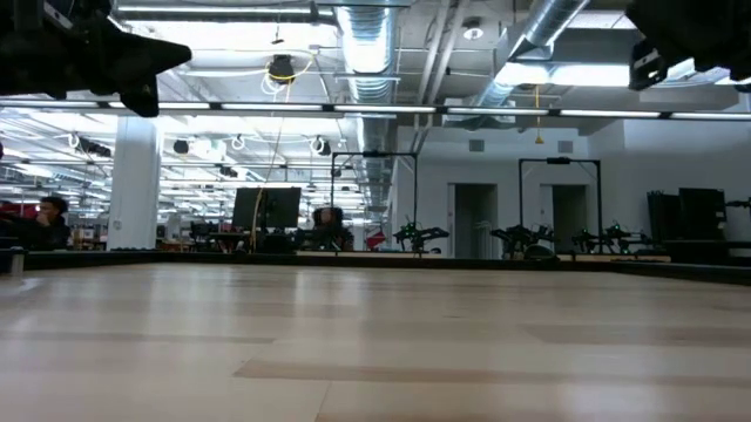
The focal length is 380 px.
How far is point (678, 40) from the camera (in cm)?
36.5
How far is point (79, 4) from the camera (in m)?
0.376
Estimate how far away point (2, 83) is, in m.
0.365
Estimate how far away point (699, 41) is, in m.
0.343
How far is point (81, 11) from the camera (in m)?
0.381
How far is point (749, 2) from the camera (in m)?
0.323
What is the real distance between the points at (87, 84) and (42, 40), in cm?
8.7
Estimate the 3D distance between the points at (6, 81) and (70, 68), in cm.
6.6
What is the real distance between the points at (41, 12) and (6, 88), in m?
0.132
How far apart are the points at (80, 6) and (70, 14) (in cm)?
2.4
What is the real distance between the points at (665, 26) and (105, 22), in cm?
52.0
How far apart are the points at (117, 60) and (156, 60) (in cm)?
3.3
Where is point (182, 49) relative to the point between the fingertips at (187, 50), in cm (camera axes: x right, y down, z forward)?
-0.2, 0.1, -0.5
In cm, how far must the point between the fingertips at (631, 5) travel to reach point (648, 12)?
1.6
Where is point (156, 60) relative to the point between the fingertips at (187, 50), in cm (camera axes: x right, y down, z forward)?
-2.3, 1.5, -1.5
